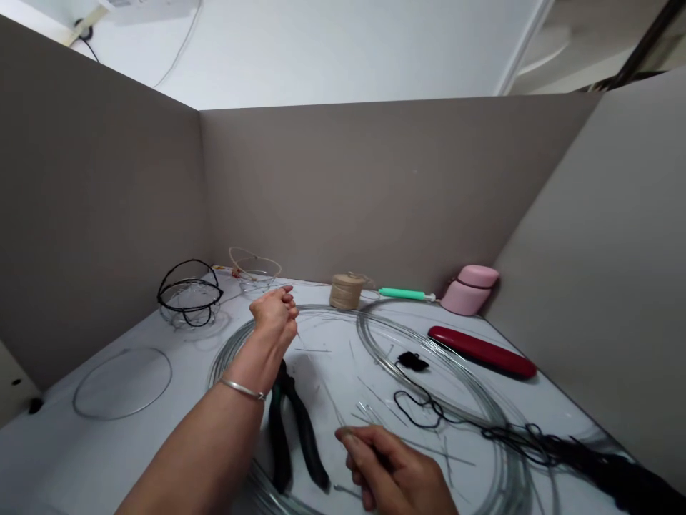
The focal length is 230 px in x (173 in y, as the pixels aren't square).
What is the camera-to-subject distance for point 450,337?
58.5cm

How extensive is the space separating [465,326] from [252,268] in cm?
57.7

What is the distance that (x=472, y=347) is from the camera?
1.846 feet

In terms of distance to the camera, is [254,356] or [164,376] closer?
[254,356]

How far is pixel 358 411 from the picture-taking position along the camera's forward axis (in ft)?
1.21

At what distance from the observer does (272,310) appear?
11.94 inches

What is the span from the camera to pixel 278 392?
33.8 cm

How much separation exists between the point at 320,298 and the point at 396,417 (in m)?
0.35

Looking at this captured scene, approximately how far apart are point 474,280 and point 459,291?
0.05 meters

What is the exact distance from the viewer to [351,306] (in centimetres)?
62.8

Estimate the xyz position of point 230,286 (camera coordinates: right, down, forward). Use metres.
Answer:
(-0.339, 0.118, 0.627)

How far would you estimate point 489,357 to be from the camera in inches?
21.47

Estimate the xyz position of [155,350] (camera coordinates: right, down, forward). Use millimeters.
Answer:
(-345, 236, 344)

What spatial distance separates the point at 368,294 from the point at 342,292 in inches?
5.85

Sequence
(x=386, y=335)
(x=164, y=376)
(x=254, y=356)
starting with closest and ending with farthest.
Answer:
(x=254, y=356) → (x=164, y=376) → (x=386, y=335)

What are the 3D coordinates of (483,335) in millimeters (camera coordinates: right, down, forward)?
(296, 235, 662)

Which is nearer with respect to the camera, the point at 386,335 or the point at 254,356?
the point at 254,356

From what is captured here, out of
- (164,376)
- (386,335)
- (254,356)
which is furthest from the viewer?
(386,335)

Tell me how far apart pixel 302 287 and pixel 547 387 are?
1.701 ft

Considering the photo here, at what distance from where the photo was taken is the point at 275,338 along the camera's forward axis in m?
0.28

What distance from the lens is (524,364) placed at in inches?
21.17

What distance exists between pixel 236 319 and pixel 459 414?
0.43 metres
